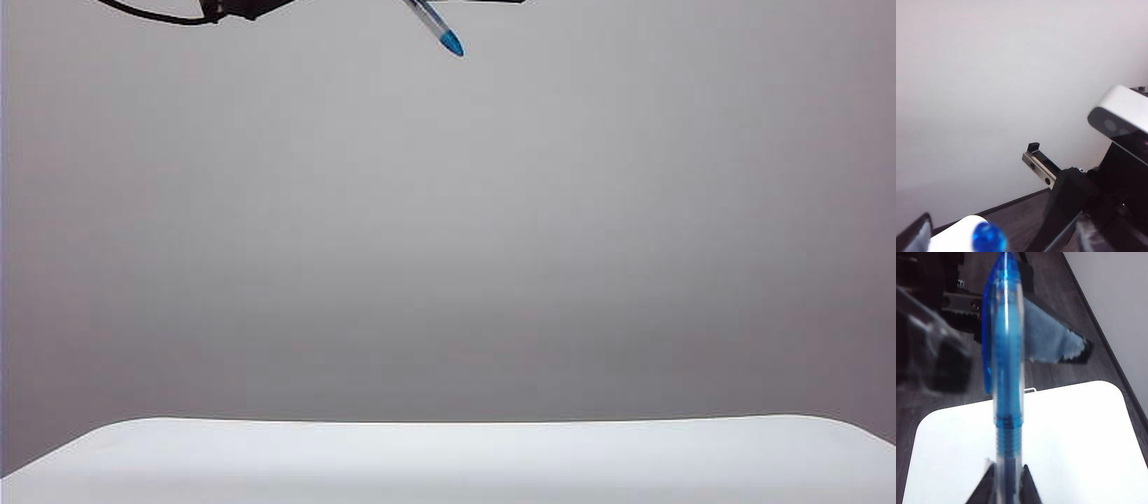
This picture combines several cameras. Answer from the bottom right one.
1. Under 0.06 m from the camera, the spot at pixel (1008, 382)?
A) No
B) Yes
A) No
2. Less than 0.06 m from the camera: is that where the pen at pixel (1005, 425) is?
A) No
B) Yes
A) No
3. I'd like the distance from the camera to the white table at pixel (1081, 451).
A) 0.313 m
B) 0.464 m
B) 0.464 m
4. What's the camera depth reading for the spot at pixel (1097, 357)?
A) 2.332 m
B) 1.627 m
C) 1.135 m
B) 1.627 m
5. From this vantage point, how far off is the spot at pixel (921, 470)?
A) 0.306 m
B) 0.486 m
B) 0.486 m
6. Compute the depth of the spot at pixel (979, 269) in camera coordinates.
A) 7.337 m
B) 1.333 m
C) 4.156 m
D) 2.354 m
D) 2.354 m
